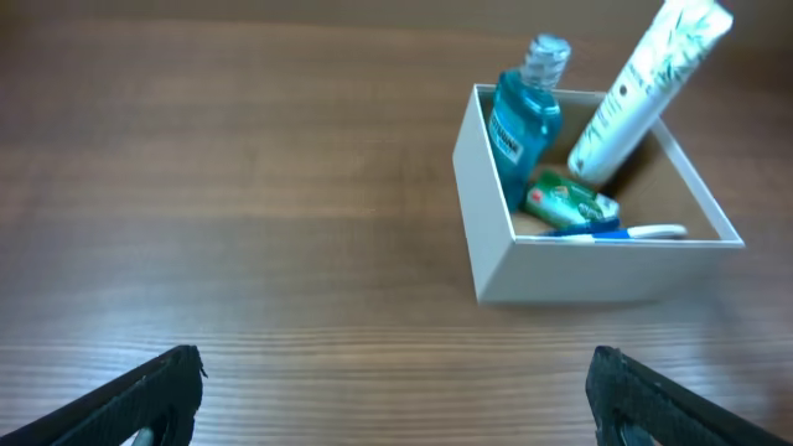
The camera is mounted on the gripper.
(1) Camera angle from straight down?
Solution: around 37 degrees
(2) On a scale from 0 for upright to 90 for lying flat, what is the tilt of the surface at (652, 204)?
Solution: around 3 degrees
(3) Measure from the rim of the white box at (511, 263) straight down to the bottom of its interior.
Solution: around 10.0 cm
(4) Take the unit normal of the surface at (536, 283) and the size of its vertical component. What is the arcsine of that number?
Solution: around 1 degree
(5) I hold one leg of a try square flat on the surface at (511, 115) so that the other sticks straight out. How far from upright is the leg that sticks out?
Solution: around 90 degrees
